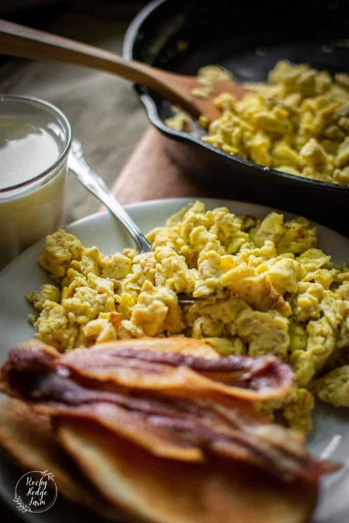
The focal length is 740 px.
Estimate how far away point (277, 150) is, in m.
0.574
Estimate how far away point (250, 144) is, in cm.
56.8
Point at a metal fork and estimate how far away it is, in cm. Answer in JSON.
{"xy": [110, 203], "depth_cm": 52.5}
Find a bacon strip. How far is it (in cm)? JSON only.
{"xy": [181, 371], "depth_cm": 38.9}
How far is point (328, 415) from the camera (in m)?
0.418
